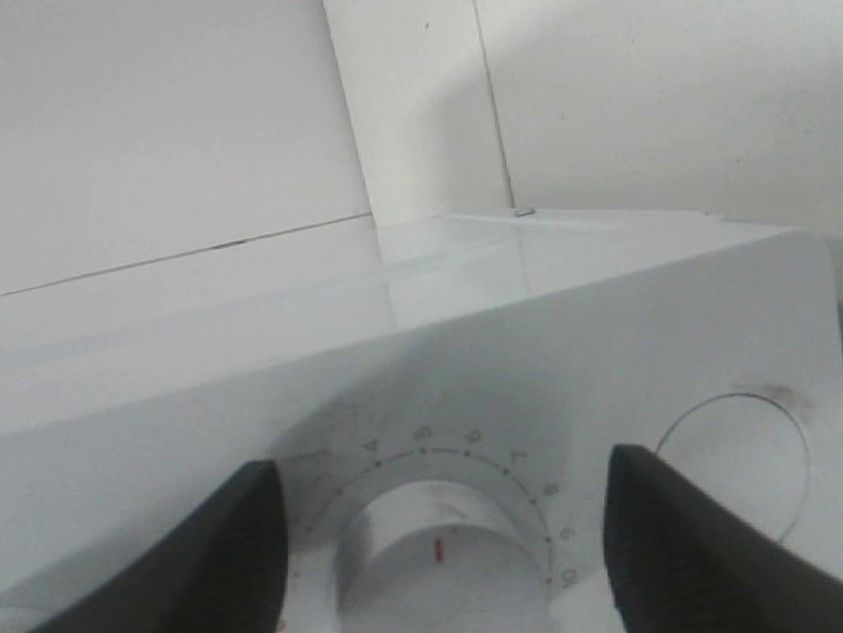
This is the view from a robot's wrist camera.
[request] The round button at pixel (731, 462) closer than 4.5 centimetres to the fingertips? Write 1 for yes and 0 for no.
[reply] 0
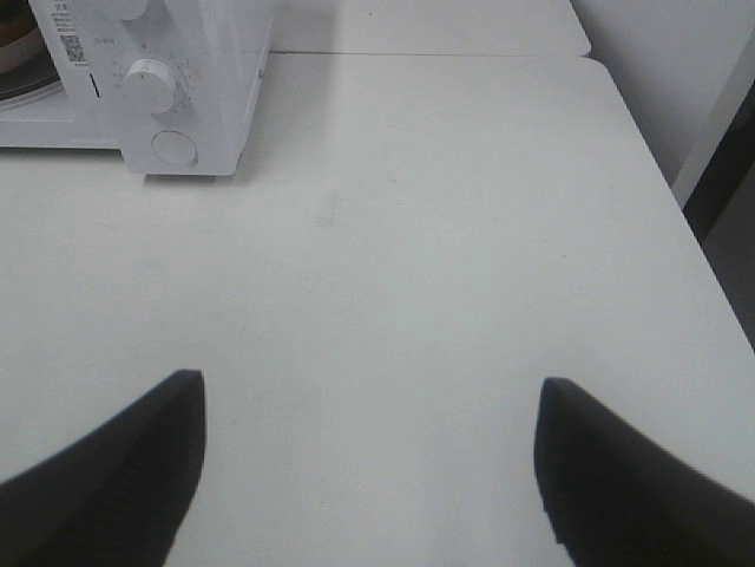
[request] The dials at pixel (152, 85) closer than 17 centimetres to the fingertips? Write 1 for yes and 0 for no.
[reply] 0
